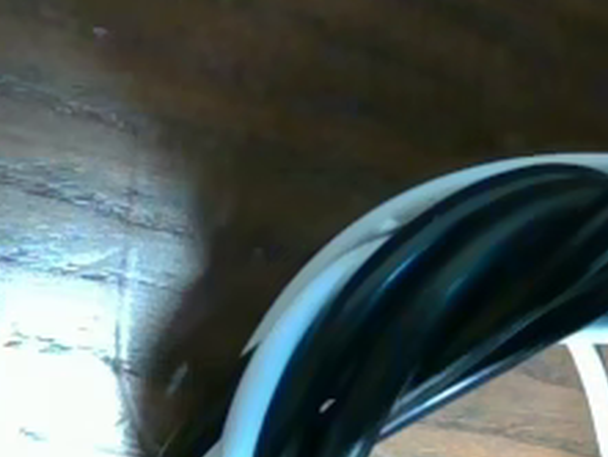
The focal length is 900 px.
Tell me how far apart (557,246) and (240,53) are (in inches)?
1.31

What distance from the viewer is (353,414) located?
0.08 metres

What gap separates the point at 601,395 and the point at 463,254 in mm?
44

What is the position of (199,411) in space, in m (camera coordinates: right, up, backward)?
(-0.011, -0.020, -0.095)

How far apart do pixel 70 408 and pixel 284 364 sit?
2.7cm

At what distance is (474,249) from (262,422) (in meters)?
0.02

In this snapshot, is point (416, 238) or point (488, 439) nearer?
point (416, 238)

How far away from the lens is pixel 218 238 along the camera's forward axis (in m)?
0.09

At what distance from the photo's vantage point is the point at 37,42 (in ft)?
0.25

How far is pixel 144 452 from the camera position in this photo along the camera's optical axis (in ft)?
0.32

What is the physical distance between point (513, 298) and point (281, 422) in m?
0.02

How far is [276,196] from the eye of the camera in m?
0.09

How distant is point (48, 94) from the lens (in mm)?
79

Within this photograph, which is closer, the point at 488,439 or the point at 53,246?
the point at 53,246

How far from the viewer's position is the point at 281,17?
8.1 cm

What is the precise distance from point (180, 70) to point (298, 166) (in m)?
0.01

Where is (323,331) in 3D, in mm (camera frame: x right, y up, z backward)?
(2, -9, -78)

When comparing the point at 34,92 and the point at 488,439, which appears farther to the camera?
the point at 488,439

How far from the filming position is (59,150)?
81mm

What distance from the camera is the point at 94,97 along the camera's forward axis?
80 millimetres

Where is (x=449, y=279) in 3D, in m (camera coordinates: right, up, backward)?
(0.013, -0.005, -0.078)
